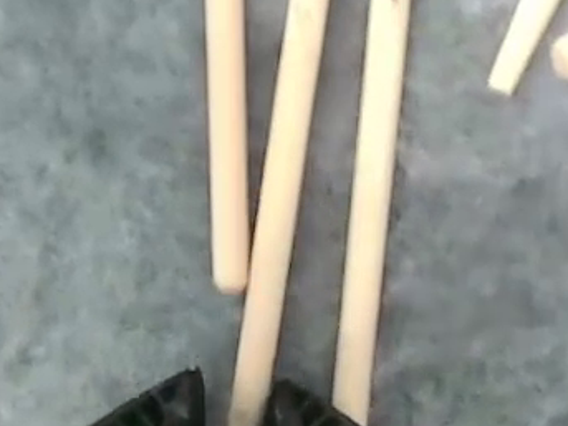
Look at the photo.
- What depth would a depth sensor at the camera report for the chopstick located at [287, 179] (m)?
- The scene depth at the chopstick located at [287, 179] is 0.119 meters.
- What's the z-distance of the point at [495, 20] from the camera (m)?
- The distance from the camera to the point at [495, 20] is 0.120 meters.
- Calculate the distance from the point at [486, 52] to the chopstick located at [287, 179]. Give it in m.
- Measured point to point, the point at [486, 52] and the chopstick located at [287, 179] are 0.037 meters apart.
- Say the depth of the point at [269, 168]. Give it in m.
- The point at [269, 168] appears at a camera distance of 0.120 meters.
- Guess how far the point at [391, 304] is from the lens. Give it in m.
- The picture puts the point at [391, 304] at a depth of 0.120 meters.
